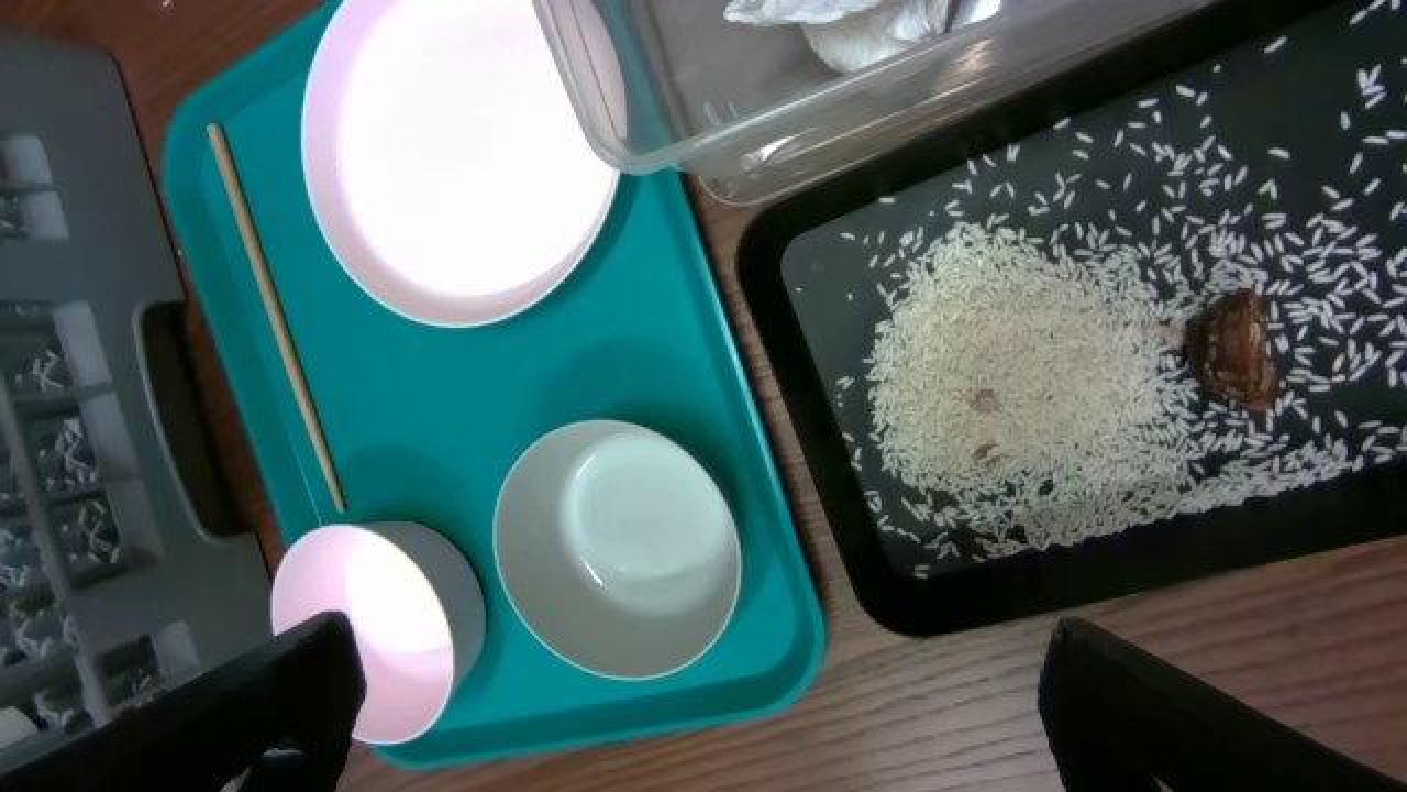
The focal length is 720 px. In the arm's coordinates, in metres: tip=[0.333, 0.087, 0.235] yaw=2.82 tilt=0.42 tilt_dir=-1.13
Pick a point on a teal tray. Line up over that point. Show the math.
Teal tray: pixel (436, 399)
Going straight down, the gripper lands at: (856, 404)
Offset right in the image ≈ -0.228 m
Offset up in the image ≈ -0.009 m
Image right, in the arm's axes = (cos(yaw), sin(yaw)) = (cos(2.82), sin(2.82)) = (-0.949, 0.316)
Image up, in the arm's axes = (-sin(yaw), cos(yaw)) = (-0.316, -0.949)
Move = offset right × image right + offset up × image up = -0.228 × (-0.949, 0.316) + (-0.009) × (-0.316, -0.949) = (0.219, -0.064) m
Target = tip + move = (0.333, 0.087) + (0.219, -0.064) = (0.552, 0.023) m
Distance to move = √(0.219² + (-0.064)²) = 0.228 m
Already lined up (within 0.02 m)? 0.228 ≥ 0.02, so no
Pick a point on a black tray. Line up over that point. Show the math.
Black tray: pixel (1346, 513)
Going straight down, the gripper lands at: (856, 404)
Offset right in the image ≈ 0.181 m
Offset up in the image ≈ -0.029 m
Image right, in the arm's axes = (cos(yaw), sin(yaw)) = (cos(2.82), sin(2.82)) = (-0.949, 0.316)
Image up, in the arm's axes = (-sin(yaw), cos(yaw)) = (-0.316, -0.949)
Move = offset right × image right + offset up × image up = 0.181 × (-0.949, 0.316) + (-0.029) × (-0.316, -0.949) = (-0.163, 0.085) m
Target = tip + move = (0.333, 0.087) + (-0.163, 0.085) = (0.170, 0.172) m
Distance to move = √((-0.163)² + 0.085²) = 0.184 m
Already lined up (within 0.02 m)? 0.184 ≥ 0.02, so no
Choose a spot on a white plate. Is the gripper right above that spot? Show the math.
White plate: pixel (462, 185)
Going straight down, the gripper lands at: (856, 404)
Offset right in the image ≈ -0.202 m
Offset up in the image ≈ 0.103 m
Image right, in the arm's axes = (cos(yaw), sin(yaw)) = (cos(2.82), sin(2.82)) = (-0.949, 0.316)
Image up, in the arm's axes = (-sin(yaw), cos(yaw)) = (-0.316, -0.949)
Move = offset right × image right + offset up × image up = -0.202 × (-0.949, 0.316) + 0.103 × (-0.316, -0.949) = (0.159, -0.162) m
Target = tip + move = (0.333, 0.087) + (0.159, -0.162) = (0.492, -0.075) m
Distance to move = √(0.159² + (-0.162)²) = 0.227 m
Lined up (within 0.02 m)? 0.227 ≥ 0.02, so no
